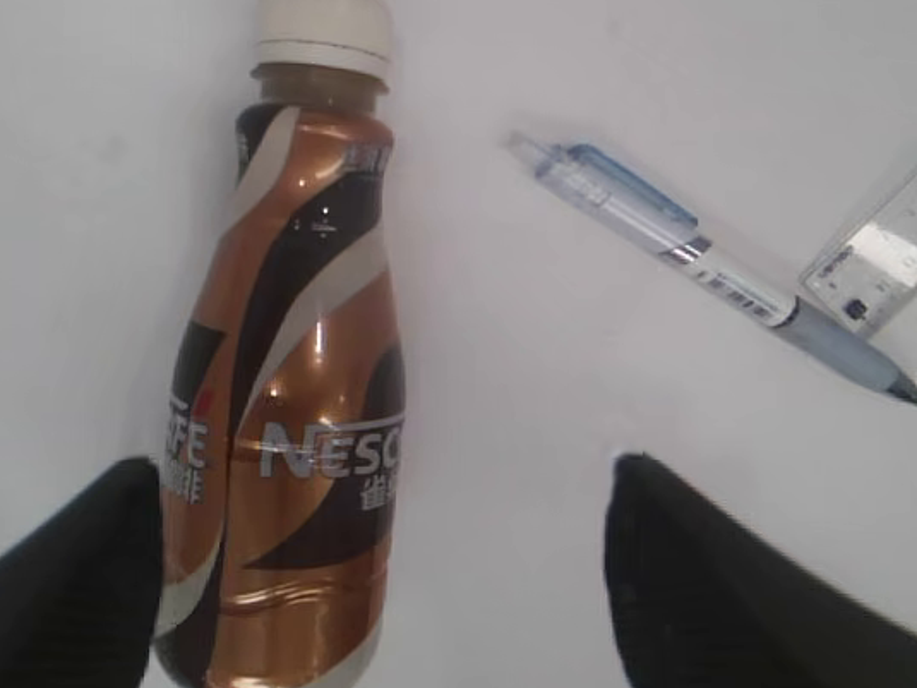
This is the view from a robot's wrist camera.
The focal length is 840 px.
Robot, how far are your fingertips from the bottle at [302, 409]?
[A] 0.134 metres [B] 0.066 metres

B

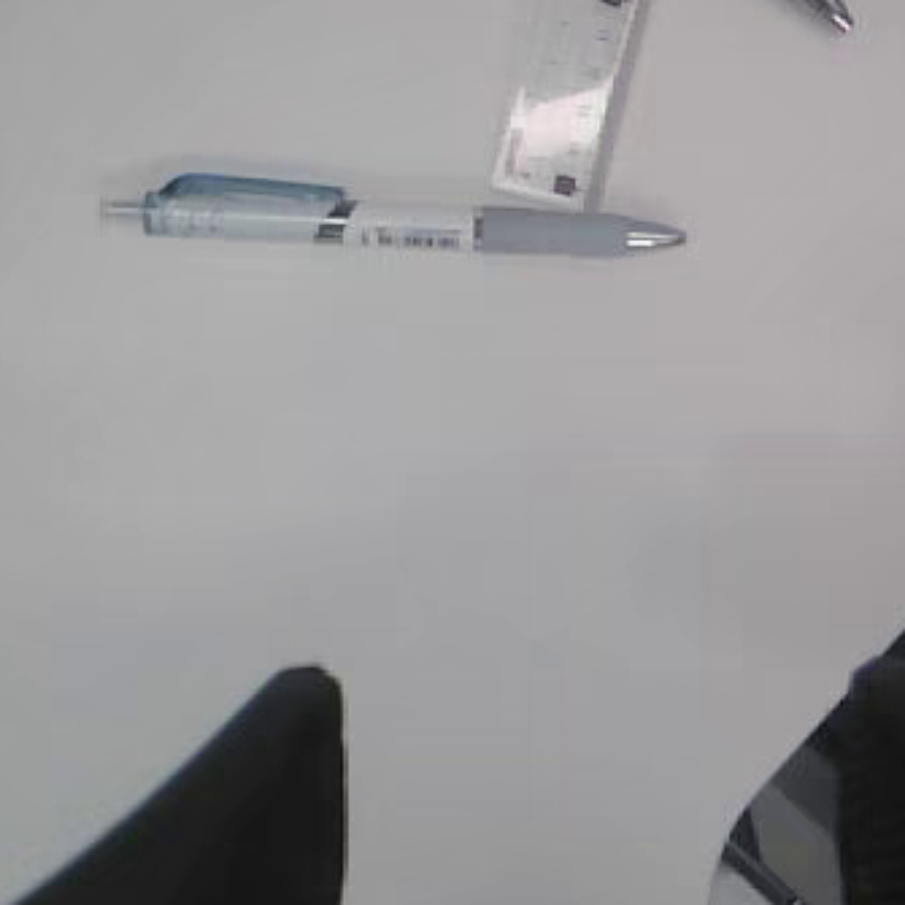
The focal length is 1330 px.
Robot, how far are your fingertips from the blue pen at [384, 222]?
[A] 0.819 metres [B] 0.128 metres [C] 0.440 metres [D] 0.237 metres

D

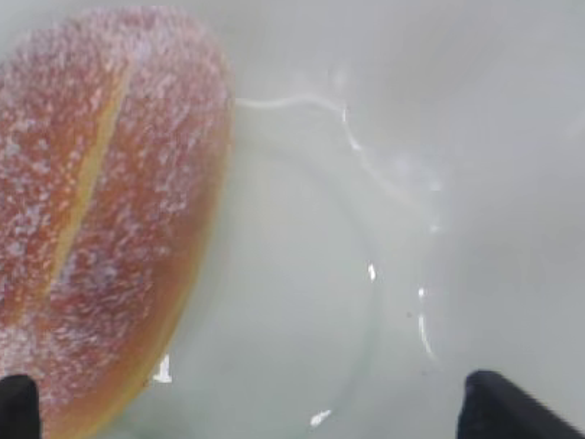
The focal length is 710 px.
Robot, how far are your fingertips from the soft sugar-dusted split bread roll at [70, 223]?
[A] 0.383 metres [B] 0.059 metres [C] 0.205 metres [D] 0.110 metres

B

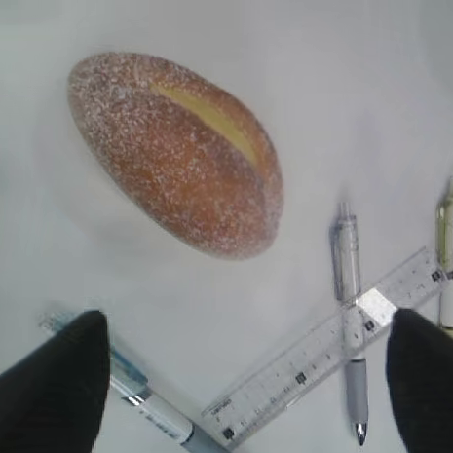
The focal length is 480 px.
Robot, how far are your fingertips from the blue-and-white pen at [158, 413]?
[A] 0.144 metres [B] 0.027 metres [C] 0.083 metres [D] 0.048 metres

A

